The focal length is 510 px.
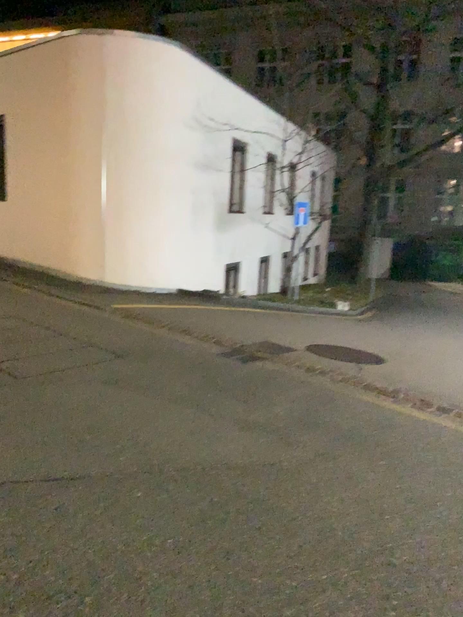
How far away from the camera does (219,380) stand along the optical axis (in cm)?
493

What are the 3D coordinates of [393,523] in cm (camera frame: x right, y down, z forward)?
(90, 123, 285)

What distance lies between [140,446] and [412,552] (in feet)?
5.84

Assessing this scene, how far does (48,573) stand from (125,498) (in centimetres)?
65

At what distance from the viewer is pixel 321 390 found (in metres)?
4.92

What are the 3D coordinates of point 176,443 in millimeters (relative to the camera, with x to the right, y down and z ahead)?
(-377, 981, 3547)

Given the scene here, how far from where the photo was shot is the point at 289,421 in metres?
4.11

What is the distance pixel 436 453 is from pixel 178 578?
2336 mm

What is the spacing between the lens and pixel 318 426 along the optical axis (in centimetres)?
407

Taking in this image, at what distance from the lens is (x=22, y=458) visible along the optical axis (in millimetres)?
3133

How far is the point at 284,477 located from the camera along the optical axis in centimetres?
323

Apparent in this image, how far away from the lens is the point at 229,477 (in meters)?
3.17

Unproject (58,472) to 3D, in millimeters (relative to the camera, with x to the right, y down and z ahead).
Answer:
(-1017, 1005, 3018)

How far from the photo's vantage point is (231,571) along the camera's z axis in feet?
7.64

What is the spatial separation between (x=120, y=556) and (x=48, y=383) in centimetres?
233

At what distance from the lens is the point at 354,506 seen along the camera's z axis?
297cm
